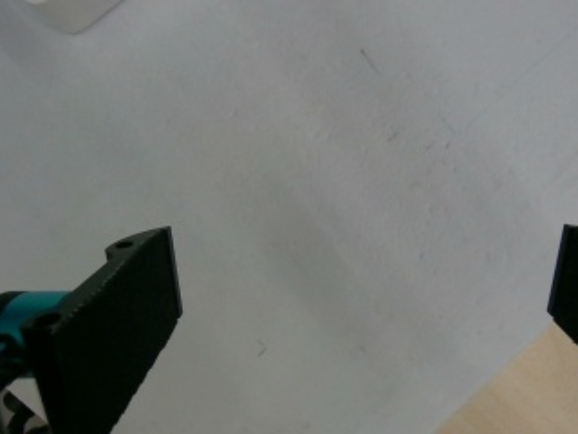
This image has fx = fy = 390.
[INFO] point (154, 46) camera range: 7 in
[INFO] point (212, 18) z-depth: 7 in
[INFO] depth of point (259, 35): 8 in
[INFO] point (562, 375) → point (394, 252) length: 6 in
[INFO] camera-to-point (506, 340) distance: 8 in
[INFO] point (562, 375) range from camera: 9 in
